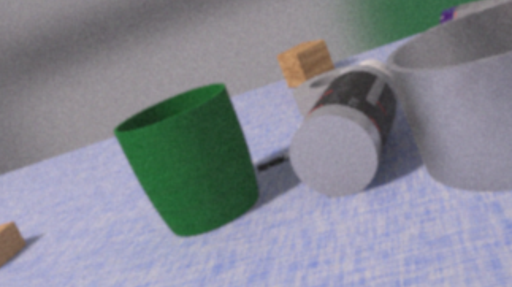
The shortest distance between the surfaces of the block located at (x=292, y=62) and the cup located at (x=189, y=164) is 203 mm.
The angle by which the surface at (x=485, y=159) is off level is 87°.
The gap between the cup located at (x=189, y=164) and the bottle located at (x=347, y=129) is 33 mm.
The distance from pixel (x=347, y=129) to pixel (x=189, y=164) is 86 mm.
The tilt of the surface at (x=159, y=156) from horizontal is 89°.
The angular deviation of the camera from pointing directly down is 74°.
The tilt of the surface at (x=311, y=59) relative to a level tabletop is 90°.
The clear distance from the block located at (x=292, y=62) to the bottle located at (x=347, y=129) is 148 mm.
